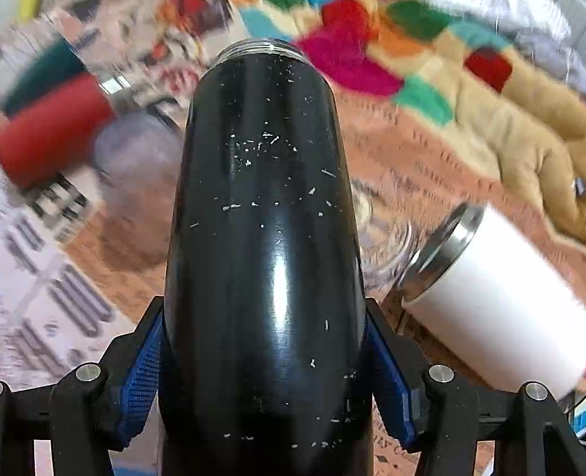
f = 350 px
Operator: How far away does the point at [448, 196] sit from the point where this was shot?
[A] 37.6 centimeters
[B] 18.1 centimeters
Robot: [A] 37.6 centimeters
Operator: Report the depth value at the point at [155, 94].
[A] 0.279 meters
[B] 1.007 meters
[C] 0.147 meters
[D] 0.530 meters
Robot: [A] 0.279 meters
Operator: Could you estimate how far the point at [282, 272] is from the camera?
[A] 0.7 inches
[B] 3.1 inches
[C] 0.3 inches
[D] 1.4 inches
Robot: [B] 3.1 inches
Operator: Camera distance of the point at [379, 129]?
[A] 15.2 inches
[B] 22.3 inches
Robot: [A] 15.2 inches
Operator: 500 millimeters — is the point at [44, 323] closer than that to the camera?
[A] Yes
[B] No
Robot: [A] Yes
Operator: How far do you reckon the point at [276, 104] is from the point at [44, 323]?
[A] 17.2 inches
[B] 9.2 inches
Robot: [B] 9.2 inches
